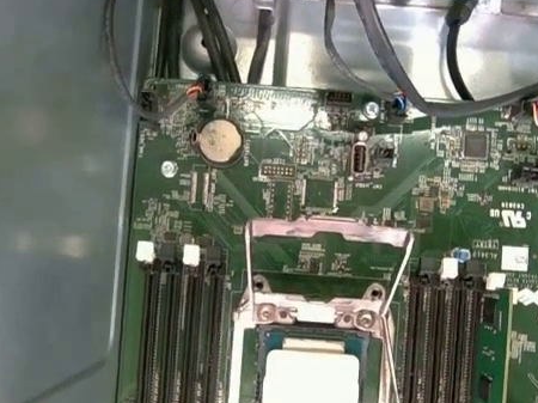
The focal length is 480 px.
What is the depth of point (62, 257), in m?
0.17
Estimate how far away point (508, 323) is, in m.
0.20
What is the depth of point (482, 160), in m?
0.23
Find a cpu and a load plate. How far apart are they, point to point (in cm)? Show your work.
Cpu: at (309, 394), depth ≈ 21.6 cm
Load plate: at (332, 245), depth ≈ 22.6 cm
Offset across the image ≈ 6.8 cm
Depth offset = 22.6 - 21.6 = 1.0 cm
Distance = sqrt(offset across the image^2 + depth offset^2) = sqrt(6.8^2 + 1.0^2) = 6.9 cm
